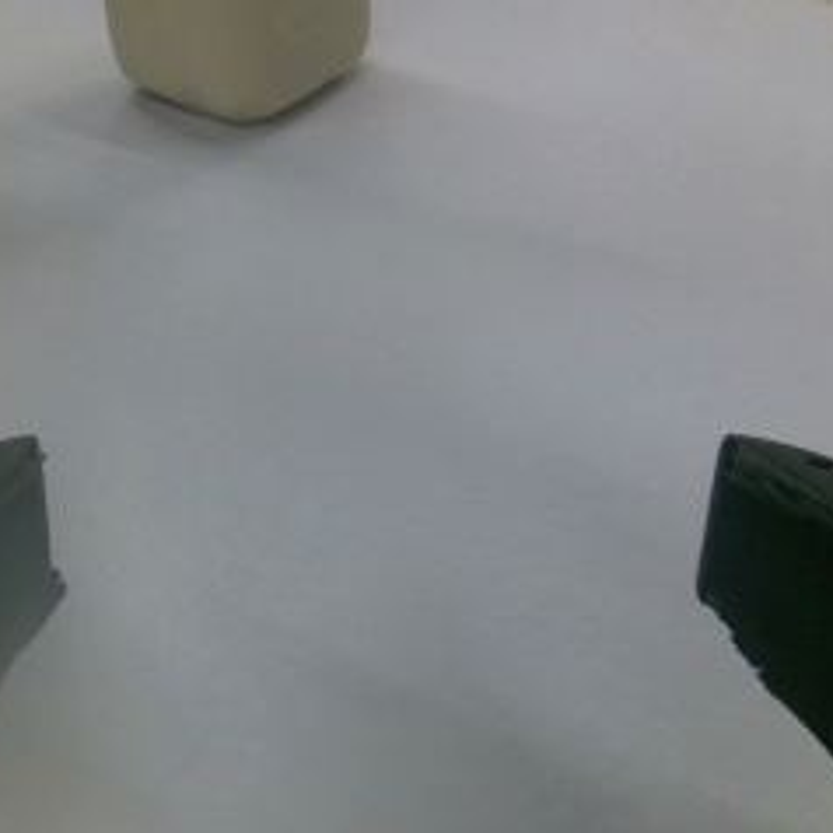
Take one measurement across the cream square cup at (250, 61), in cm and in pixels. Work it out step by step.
Physical span ≈ 8.7 cm
Edge pixels: (120, 61), (355, 61)
Apparent span = 355 - 120 = 235 px
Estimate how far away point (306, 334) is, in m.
0.202
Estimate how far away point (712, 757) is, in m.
0.127
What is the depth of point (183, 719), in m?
0.137
